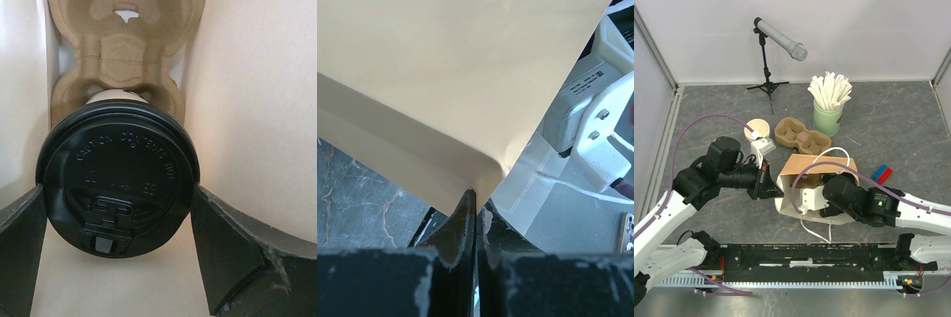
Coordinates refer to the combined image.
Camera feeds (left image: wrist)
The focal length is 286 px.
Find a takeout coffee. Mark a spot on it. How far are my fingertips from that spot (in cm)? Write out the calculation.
Where the fingertips would meet: pixel (119, 191), depth ≈ 15.0 cm
Takeout coffee: pixel (117, 178), depth ≈ 13.7 cm
Forward = object depth − fingertip depth = 13.7 − 15.0 = -1.3 cm
Right of the fingertips ≈ -0.1 cm
Down from the fingertips ≈ -0.8 cm
Straight-line distance = √(forward² + right² + down²) = √((-1.3)² + (-0.1)² + (-0.8)²) = 1.5 cm
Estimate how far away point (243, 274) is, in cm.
8.3
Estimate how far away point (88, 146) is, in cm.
13.1
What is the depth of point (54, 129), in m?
0.130
